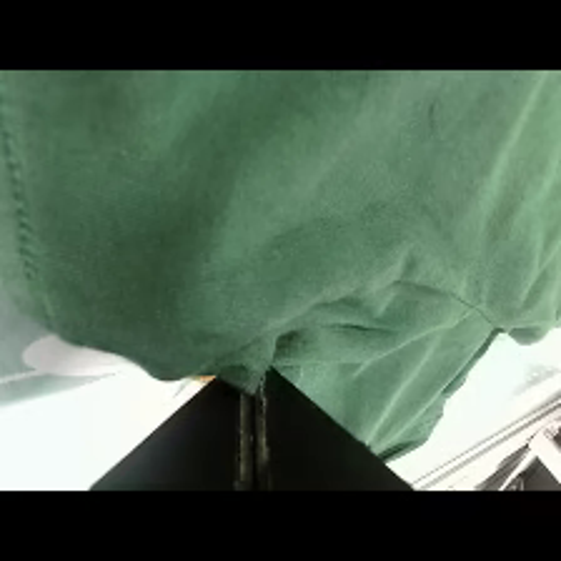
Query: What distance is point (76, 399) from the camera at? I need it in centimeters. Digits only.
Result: 14.5
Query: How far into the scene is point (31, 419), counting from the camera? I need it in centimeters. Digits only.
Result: 14.0
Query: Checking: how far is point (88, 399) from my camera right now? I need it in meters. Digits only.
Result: 0.147
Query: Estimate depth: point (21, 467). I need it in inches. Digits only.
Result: 5.9
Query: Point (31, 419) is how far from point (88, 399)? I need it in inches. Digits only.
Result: 0.5
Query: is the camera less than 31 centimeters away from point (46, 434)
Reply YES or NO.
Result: YES
